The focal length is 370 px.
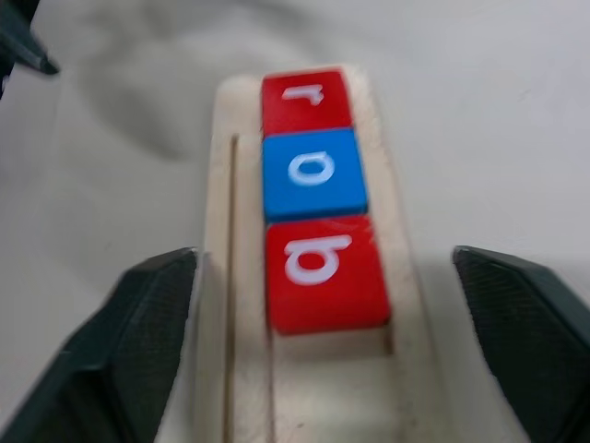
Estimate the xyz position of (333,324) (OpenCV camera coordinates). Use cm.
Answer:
(1.1, 2.6, 9.2)

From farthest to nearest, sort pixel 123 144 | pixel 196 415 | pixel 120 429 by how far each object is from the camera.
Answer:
pixel 123 144, pixel 196 415, pixel 120 429

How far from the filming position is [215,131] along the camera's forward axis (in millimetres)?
136

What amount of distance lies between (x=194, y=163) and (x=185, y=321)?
0.065 m

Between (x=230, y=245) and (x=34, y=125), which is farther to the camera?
(x=34, y=125)

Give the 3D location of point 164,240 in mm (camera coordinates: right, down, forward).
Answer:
(-41, 6, 118)

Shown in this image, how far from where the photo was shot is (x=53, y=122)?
0.152 meters

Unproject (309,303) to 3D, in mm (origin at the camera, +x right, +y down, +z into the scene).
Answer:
(5, 21, 92)

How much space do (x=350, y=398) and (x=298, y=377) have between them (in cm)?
1.4

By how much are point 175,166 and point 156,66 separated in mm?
61

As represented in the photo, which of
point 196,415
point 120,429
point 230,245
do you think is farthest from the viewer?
point 230,245

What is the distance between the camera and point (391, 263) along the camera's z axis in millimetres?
103

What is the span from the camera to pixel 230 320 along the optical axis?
0.330 ft

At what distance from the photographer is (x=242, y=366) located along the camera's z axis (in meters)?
0.094

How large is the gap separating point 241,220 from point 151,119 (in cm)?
6.5

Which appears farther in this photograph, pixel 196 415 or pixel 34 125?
pixel 34 125

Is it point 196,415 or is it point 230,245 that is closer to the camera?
point 196,415

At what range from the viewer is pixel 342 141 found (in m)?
0.118

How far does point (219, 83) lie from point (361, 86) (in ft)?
0.195

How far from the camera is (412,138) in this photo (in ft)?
0.427

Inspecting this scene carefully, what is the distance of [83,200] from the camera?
0.426 ft

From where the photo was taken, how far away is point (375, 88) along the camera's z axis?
14.5 cm

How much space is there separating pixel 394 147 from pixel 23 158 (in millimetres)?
144
